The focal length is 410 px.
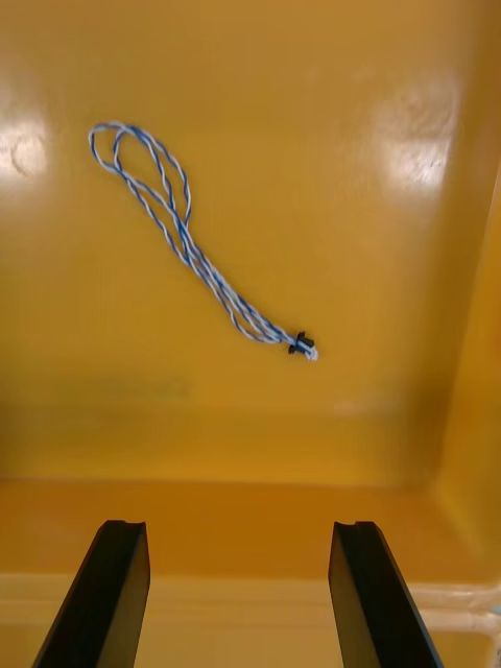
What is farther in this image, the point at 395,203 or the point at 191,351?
the point at 191,351

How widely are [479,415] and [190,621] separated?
0.606 feet

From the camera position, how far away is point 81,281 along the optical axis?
0.217m

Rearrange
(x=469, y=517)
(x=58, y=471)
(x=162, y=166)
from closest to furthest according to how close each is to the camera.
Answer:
(x=162, y=166) < (x=469, y=517) < (x=58, y=471)

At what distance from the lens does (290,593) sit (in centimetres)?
19.9

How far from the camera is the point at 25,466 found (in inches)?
9.87

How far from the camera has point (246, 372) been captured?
0.232m

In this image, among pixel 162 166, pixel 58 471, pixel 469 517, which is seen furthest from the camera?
pixel 58 471

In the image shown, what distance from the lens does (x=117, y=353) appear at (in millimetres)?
229

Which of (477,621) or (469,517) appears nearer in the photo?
(477,621)

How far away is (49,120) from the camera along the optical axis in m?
0.194

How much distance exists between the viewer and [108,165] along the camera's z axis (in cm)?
19.9

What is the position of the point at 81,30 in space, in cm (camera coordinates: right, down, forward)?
(-7.2, -13.6, 18.3)

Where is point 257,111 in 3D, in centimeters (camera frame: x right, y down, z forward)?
(0.7, -10.5, 19.3)

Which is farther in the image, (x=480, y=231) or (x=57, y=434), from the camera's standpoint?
(x=57, y=434)

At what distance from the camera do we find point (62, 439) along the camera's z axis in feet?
0.805

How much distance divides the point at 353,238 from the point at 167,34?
0.128 metres

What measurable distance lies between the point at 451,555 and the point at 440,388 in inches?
3.45

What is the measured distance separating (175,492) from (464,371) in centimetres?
18.2

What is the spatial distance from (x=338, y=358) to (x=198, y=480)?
114 mm

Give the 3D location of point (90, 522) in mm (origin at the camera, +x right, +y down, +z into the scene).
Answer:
(-83, 104, 225)

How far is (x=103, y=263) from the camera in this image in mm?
214

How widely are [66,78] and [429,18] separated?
0.546 feet
